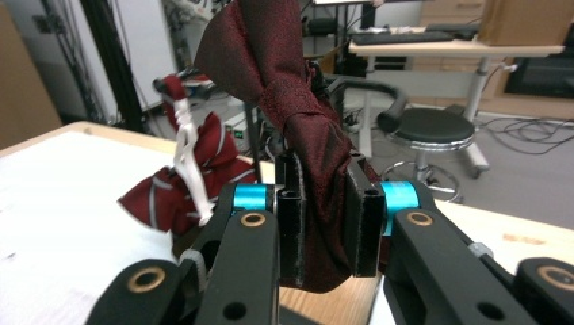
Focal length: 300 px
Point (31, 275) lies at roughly 310 mm from the camera.
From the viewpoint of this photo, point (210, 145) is 305 mm away.
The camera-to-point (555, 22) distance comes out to 1059 mm.
